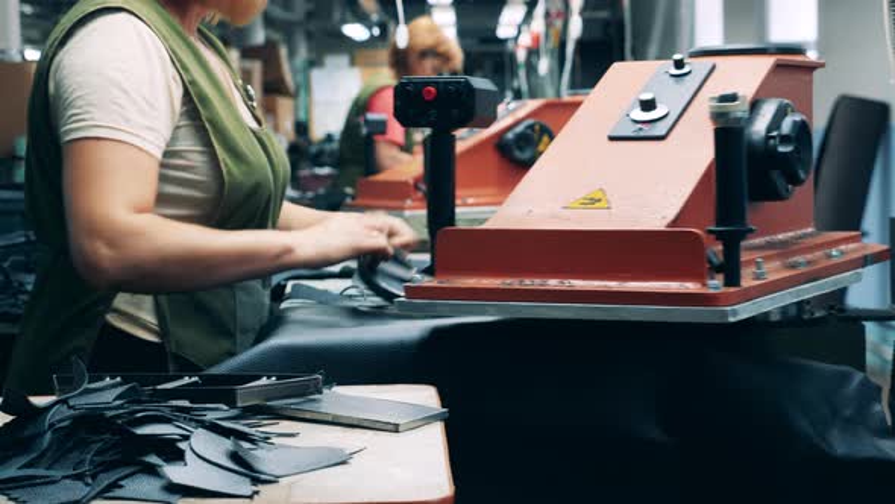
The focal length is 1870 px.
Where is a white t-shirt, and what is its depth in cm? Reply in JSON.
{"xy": [143, 119], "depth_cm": 231.9}
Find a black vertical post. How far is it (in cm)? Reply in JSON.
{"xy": [730, 181], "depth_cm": 234.7}
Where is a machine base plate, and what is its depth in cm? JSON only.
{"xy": [633, 311], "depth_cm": 234.0}
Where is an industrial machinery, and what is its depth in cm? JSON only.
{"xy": [474, 166], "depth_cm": 432.6}
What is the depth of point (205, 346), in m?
2.629
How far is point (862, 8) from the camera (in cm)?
577.6
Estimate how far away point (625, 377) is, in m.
2.472
